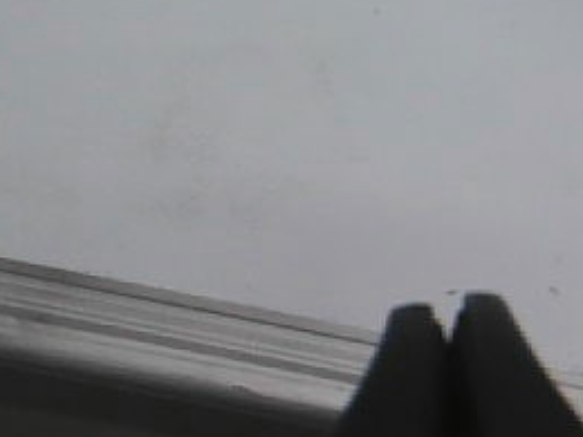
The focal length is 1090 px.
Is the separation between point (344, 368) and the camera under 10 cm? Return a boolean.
false
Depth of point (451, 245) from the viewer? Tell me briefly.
Looks like 23.7 cm.
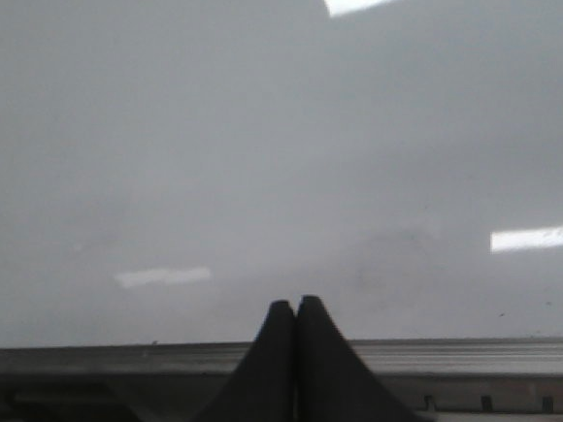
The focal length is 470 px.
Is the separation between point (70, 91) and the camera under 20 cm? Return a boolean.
false
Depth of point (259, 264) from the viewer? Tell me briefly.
Looks like 28.3 cm.
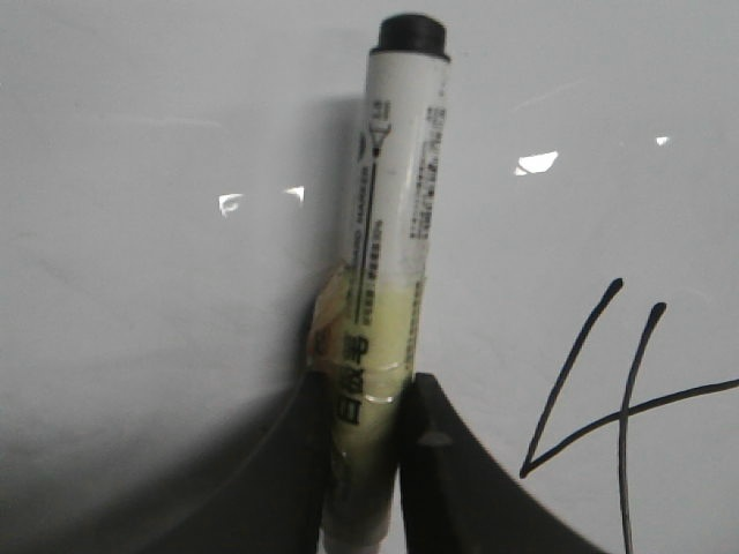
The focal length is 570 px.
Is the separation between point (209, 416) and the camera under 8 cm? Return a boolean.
false
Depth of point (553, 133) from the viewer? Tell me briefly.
Looks like 13.4 cm.
